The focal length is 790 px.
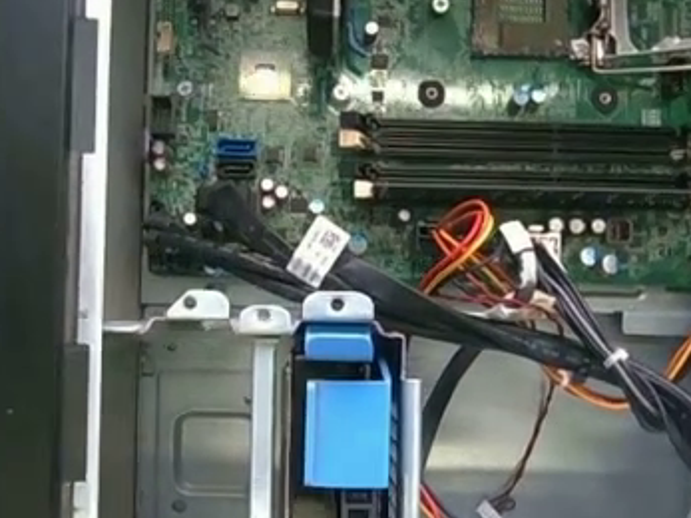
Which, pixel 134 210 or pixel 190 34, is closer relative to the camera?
pixel 134 210

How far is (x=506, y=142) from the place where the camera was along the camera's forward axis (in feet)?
1.089

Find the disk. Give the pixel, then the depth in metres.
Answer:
(345, 431), 0.191 metres

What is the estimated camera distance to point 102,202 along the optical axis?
0.598 ft

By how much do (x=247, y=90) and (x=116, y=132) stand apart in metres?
0.074

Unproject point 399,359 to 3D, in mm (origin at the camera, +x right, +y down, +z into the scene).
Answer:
(14, 26, 202)

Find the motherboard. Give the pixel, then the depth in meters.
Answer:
[486,28], 0.343 meters

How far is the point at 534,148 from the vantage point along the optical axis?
13.09 inches

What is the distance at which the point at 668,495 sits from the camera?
1.152 ft

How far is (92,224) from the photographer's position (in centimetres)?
18.2

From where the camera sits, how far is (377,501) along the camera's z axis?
19.5 centimetres

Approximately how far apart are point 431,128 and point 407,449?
168 millimetres

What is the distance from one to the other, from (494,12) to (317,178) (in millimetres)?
104

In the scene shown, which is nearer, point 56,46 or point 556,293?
point 56,46

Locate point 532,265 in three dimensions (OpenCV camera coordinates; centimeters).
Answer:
(6.5, 0.3, 27.7)

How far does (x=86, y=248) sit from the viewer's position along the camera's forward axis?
18.1 cm

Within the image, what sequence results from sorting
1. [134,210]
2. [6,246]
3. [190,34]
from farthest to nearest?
1. [190,34]
2. [134,210]
3. [6,246]

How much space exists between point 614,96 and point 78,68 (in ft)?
0.788

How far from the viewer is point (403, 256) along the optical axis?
33.4 cm
